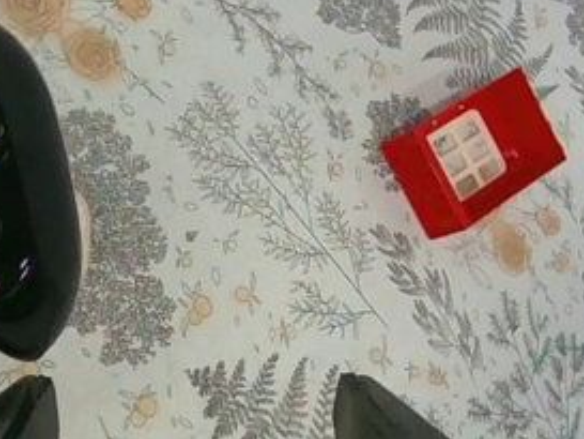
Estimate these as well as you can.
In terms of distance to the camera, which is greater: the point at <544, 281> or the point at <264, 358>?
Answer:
point at <544, 281>
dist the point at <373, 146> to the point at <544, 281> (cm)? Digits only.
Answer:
14.4
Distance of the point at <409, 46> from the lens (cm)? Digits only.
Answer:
58.2
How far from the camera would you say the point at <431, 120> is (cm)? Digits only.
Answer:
54.5
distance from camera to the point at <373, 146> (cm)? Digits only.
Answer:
55.3
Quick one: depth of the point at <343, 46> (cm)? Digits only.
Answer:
55.7
